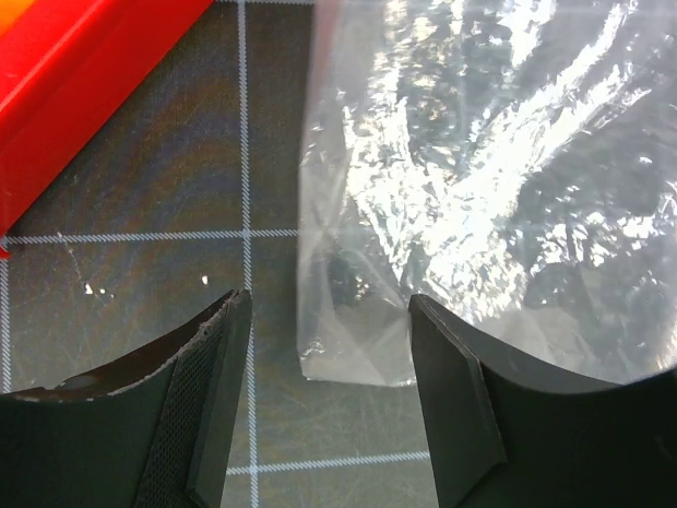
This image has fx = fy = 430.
sensor-to-spot at pixel (308,61) distance: 197 millimeters
sensor-to-spot at pixel (519,371) distance: 80 millimeters
camera range to the spot at pixel (180,427): 85 millimeters
the spot at pixel (653,344) depth (from camera): 217 millimeters
depth at the spot at pixel (139,91): 189 millimeters
the spot at pixel (37,50) depth value: 111 millimeters
estimated depth of the spot at pixel (493,16): 205 millimeters
